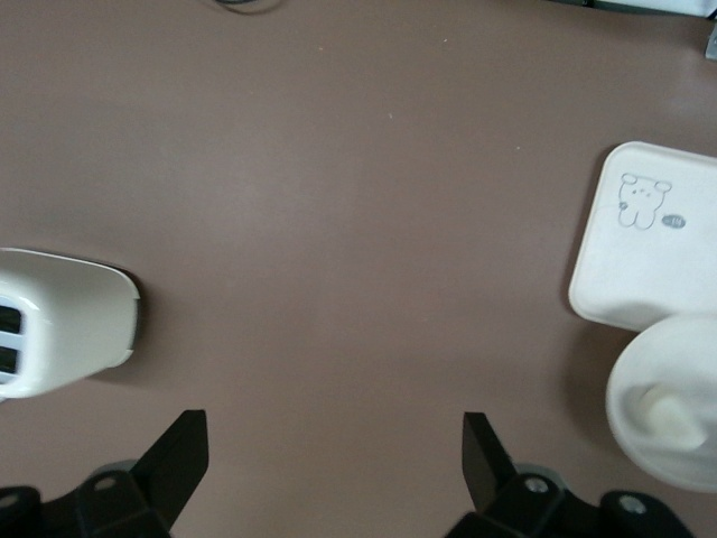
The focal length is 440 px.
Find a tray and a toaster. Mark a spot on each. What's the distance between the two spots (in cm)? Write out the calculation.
Tray: pixel (650, 240), depth ~ 52.5 cm
Toaster: pixel (62, 319), depth ~ 44.2 cm
Difference in the image plane ~ 66.5 cm
Depth difference = 52.5 - 44.2 = 8.3 cm
Distance = sqrt(difference in the image plane**2 + depth difference**2) = sqrt(66.5**2 + 8.3**2) = 67.0 cm
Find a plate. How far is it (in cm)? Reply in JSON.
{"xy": [681, 352], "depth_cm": 52.5}
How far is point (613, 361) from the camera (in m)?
0.543
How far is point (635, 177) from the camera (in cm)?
52.2
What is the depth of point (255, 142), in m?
0.556
